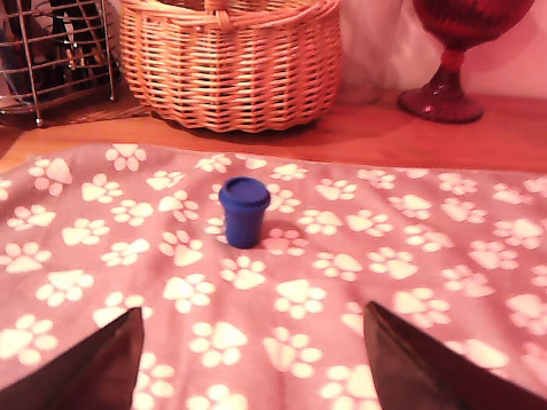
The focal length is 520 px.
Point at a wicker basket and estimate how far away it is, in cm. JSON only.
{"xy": [229, 48], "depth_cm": 44.6}
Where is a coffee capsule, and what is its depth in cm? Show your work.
Position in the image: (243, 210)
Opposite edges: (244, 176), (244, 249)
Span in the image = 249 − 176 = 73 px
Actual span ≈ 5.1 cm
Distance from the camera = focal length × actual span / span in the image = 520 × 5.1 / 73 = 36.3 cm
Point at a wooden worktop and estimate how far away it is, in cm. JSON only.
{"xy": [501, 134], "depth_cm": 54.2}
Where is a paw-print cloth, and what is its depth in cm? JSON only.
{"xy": [320, 271], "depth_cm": 34.4}
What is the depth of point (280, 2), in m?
0.576
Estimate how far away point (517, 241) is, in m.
0.383
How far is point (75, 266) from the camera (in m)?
0.342
